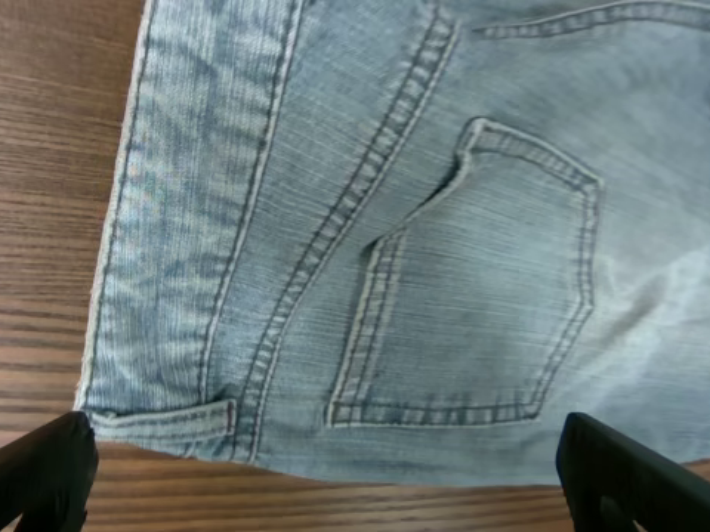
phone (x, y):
Not in view.
the spot at [221, 509] depth (from camera) (m):
0.186
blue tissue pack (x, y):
Not visible.
the waistband @ [190, 209] depth value (m):
0.138
distance camera to the spot at [49, 405] (m):
0.155
